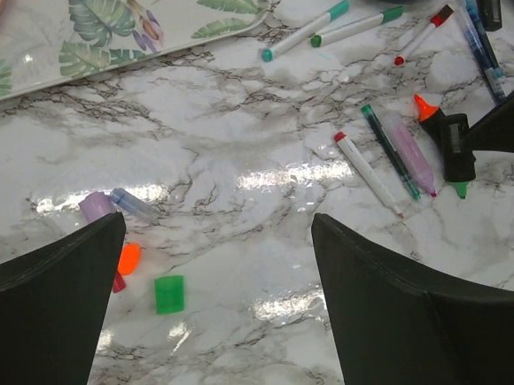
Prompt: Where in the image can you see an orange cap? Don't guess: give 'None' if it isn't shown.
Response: (128, 258)

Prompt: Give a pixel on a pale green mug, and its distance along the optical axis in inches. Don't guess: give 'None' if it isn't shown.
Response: None

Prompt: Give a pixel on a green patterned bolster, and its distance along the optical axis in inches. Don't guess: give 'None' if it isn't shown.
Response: None

